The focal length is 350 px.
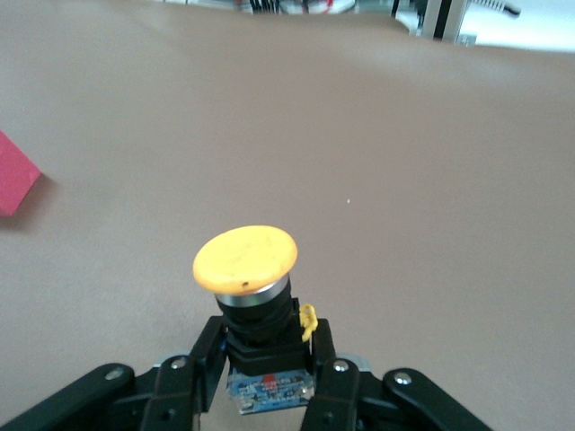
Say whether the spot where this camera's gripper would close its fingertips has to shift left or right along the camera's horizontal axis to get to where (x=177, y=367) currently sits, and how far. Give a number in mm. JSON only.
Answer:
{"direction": "left", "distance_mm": 27}

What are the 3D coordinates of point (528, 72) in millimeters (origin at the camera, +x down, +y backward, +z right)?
(-162, -379, 262)

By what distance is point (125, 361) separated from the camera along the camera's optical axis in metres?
0.239

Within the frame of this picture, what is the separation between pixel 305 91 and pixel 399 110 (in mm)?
109

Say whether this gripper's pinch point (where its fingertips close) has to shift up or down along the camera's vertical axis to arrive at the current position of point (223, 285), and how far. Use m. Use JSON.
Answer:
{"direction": "up", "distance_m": 0.041}

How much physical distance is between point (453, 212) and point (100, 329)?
288 millimetres

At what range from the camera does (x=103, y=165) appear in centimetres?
36.0

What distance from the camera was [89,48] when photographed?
520mm

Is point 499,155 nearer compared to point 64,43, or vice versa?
point 499,155

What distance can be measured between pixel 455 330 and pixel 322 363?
0.146 metres

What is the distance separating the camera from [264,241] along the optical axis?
12.4 cm

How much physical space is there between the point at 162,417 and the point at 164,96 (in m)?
0.413

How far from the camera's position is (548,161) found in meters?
0.304

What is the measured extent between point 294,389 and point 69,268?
9.53 inches

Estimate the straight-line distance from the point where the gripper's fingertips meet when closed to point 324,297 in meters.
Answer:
0.095

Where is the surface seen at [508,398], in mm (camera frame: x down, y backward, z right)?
(105, -203, 128)

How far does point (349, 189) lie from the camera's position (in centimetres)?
30.9

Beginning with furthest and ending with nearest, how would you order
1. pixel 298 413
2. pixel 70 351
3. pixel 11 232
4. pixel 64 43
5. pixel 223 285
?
pixel 64 43 → pixel 11 232 → pixel 70 351 → pixel 298 413 → pixel 223 285

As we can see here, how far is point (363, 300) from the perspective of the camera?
24.7 cm

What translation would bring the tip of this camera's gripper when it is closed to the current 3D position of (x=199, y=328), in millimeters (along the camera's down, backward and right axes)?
(15, -83, -54)

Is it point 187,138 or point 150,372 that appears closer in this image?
point 150,372

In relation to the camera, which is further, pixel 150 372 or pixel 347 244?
pixel 347 244

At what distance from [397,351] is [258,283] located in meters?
0.155

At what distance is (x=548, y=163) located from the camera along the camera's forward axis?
0.302 metres

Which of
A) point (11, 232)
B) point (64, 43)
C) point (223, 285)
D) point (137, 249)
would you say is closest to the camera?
point (223, 285)

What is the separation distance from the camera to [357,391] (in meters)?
0.103

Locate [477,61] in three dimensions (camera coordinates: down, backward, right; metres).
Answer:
(-0.183, -0.399, 0.217)
